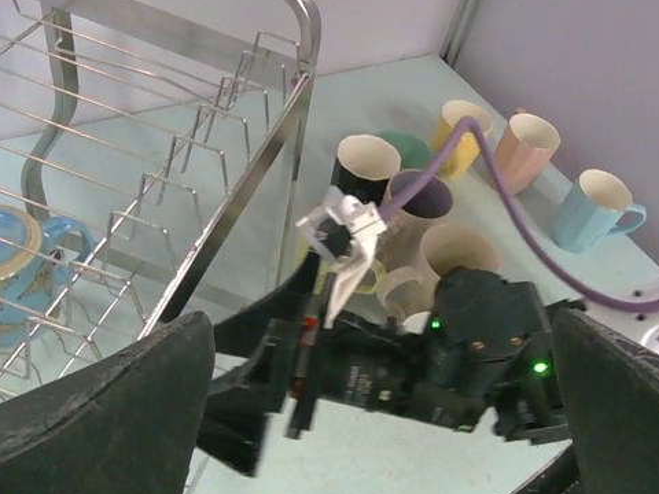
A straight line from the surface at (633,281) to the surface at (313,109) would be 57.2 cm long.
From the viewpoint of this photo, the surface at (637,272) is 86.6 cm away.
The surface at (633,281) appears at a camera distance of 85.3 cm.
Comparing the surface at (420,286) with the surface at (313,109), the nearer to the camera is the surface at (420,286).
